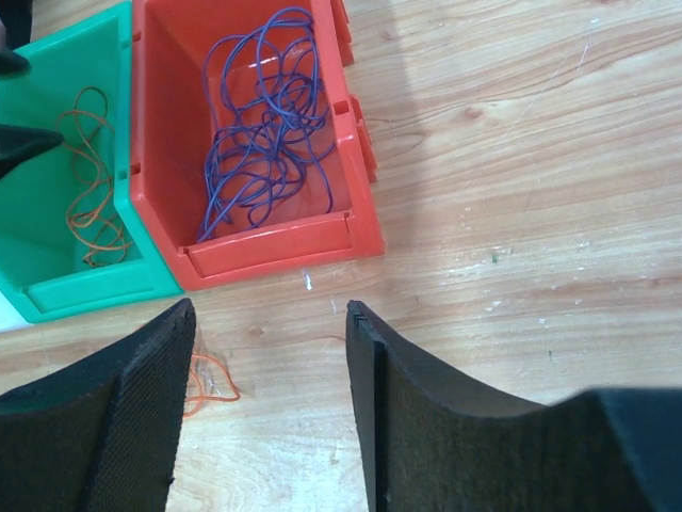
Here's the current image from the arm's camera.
I need the approach-axis distance from the fingertips to the green plastic bin at (26, 250).
A. 12 centimetres
B. 19 centimetres
A
If I wanted my jaws lined up with the green plastic bin at (26, 250), how far would I slide sideways?
A. right 17 centimetres
B. left 17 centimetres
B
